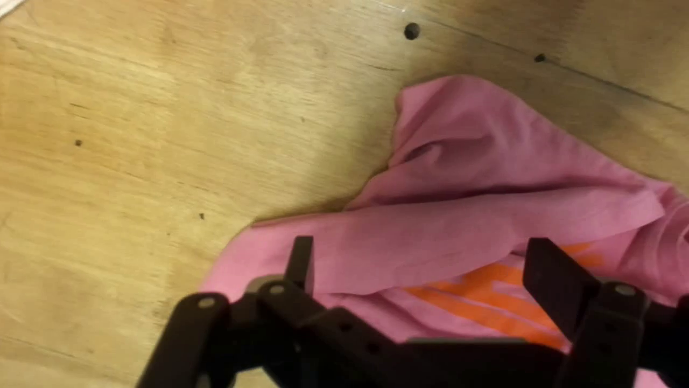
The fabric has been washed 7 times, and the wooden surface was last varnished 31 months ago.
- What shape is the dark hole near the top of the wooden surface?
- The dark hole is round.
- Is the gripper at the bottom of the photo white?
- No, it's black.
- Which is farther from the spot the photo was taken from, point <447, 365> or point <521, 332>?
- Point <521, 332>.
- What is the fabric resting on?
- The fabric is resting on a wooden surface.
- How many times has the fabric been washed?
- 7 times
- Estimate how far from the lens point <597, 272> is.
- Approximately 23.6 centimeters.
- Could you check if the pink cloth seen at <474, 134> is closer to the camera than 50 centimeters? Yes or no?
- Yes.
